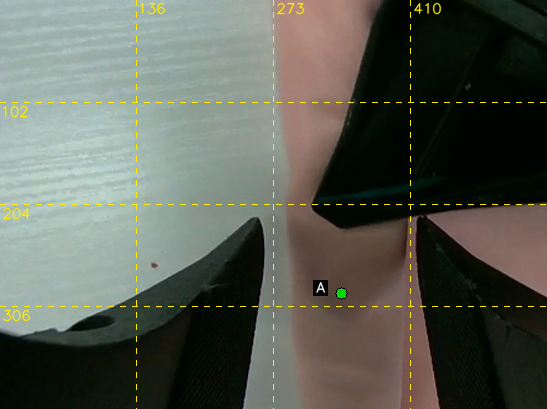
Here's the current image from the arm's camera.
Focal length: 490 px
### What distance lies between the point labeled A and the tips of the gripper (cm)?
3.5 cm

